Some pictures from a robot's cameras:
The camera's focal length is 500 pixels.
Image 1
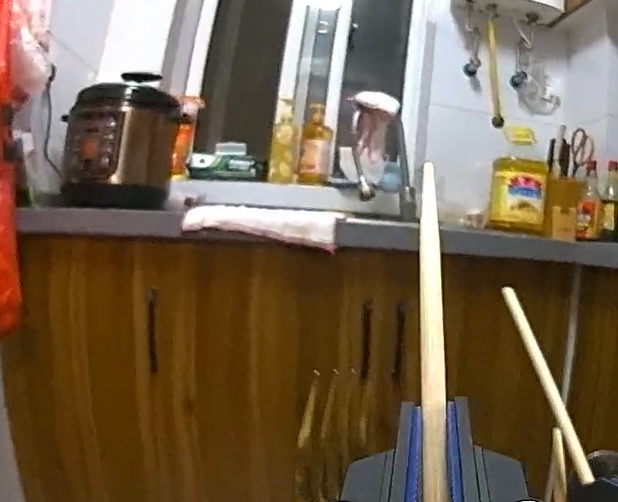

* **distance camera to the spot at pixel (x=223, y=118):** 1.58 metres
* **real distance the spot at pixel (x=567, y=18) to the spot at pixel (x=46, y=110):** 1.50 metres
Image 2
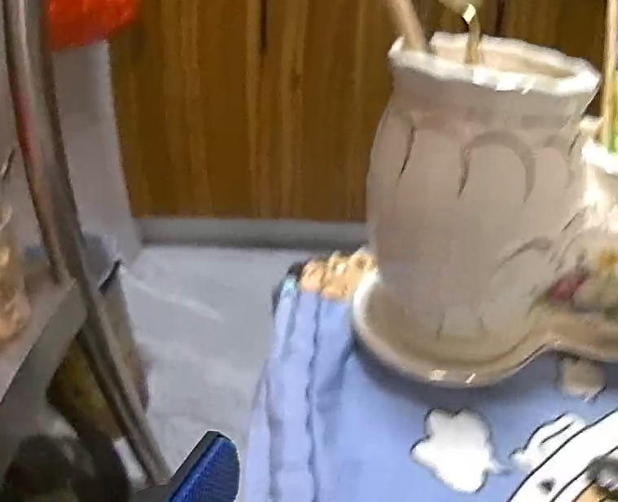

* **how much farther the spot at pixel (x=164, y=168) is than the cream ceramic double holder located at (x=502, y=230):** 0.98 metres
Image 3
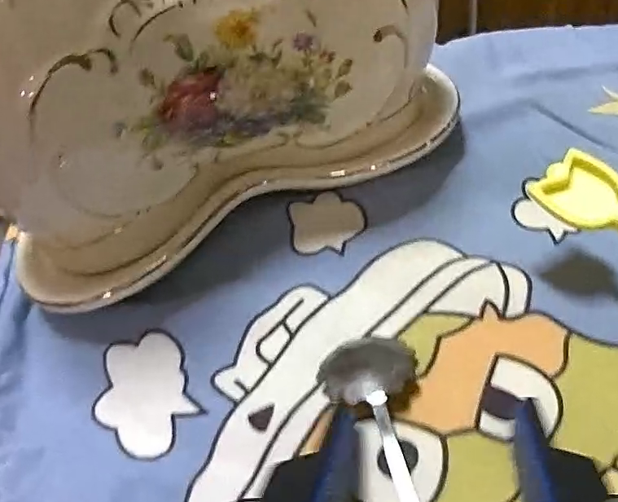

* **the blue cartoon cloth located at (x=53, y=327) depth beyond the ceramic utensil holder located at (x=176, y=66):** 0.05 metres
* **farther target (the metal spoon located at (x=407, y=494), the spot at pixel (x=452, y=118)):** the spot at pixel (x=452, y=118)
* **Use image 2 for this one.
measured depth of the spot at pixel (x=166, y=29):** 0.97 metres
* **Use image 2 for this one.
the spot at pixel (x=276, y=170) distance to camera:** 1.13 metres
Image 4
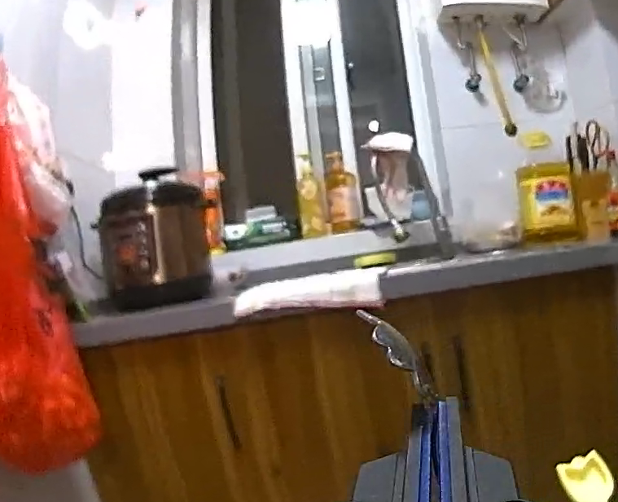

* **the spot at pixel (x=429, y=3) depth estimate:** 1.46 metres
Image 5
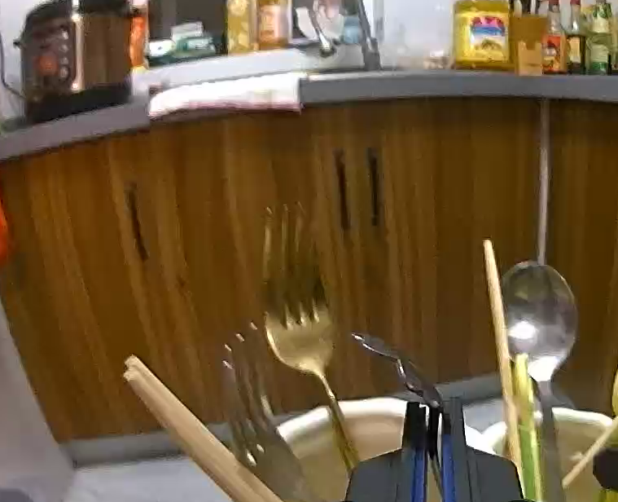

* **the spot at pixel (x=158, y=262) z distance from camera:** 0.96 metres
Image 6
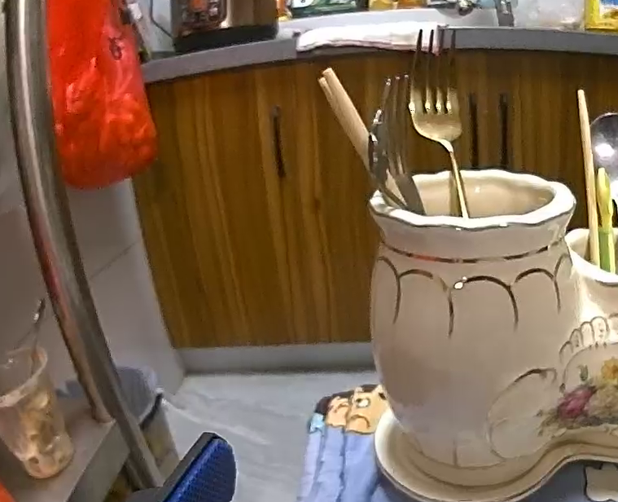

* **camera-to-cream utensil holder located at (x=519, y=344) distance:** 0.17 metres
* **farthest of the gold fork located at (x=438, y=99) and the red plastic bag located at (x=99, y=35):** the red plastic bag
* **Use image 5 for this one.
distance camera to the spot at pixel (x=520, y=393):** 0.20 metres
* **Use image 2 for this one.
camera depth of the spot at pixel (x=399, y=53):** 0.18 metres
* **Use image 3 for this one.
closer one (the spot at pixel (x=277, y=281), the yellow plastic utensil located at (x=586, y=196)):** the yellow plastic utensil located at (x=586, y=196)
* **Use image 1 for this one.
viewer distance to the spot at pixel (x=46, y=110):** 1.03 metres
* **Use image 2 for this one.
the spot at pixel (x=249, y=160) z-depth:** 1.12 metres
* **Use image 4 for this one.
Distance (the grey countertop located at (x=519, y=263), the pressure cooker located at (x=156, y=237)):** 0.75 metres
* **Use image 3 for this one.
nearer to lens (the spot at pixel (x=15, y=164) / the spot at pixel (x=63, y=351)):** the spot at pixel (x=15, y=164)
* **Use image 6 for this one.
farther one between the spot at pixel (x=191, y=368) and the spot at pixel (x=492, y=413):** the spot at pixel (x=191, y=368)
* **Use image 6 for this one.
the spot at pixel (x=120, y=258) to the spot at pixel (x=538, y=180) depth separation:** 0.86 metres
